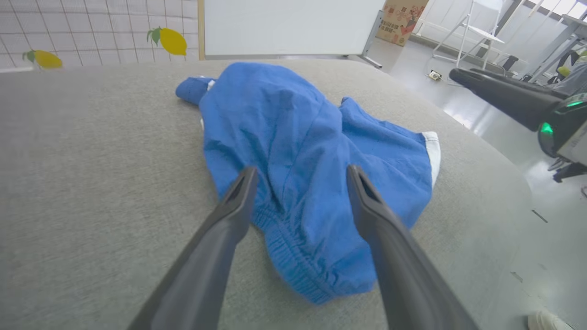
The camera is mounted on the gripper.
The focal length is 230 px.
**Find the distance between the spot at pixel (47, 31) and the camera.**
550 mm.

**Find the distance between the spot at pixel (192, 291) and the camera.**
56 mm.

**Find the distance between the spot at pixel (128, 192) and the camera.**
162 mm.

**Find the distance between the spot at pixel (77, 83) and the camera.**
241 mm.

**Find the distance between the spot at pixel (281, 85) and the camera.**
168 mm.

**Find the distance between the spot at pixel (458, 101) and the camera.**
1744 mm.

